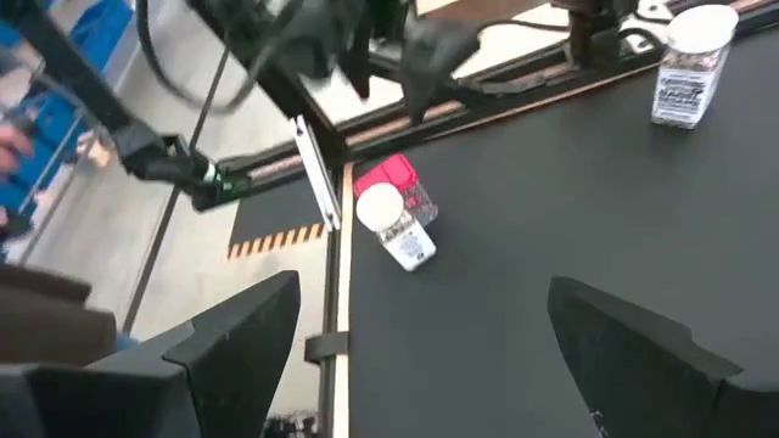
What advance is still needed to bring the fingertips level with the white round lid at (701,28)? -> Around 271 mm
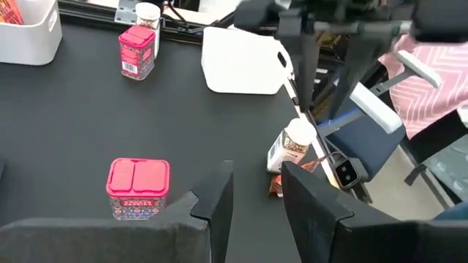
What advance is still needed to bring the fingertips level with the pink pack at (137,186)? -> Around 130 mm
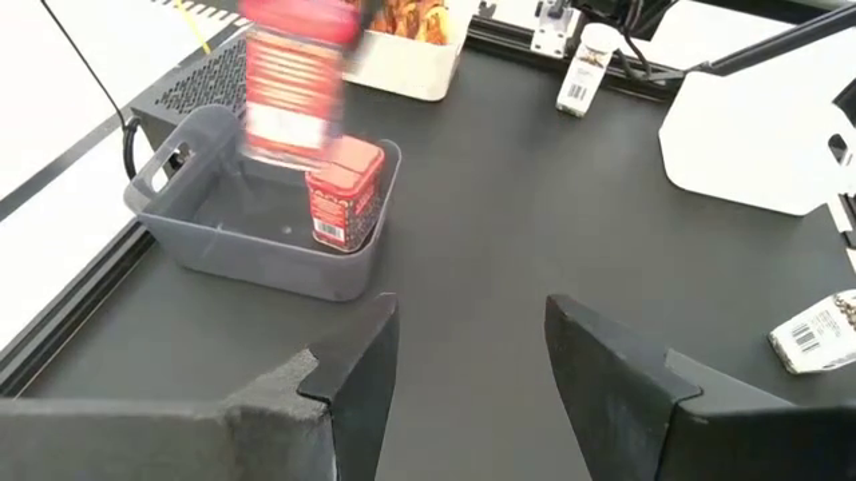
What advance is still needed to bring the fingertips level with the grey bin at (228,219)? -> Around 307 mm
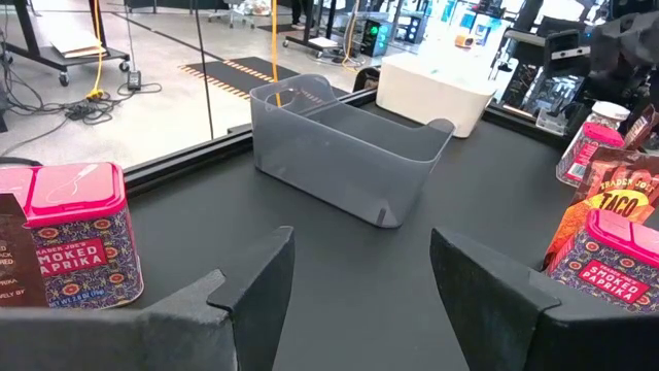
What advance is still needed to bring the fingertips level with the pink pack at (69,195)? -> Around 61 mm
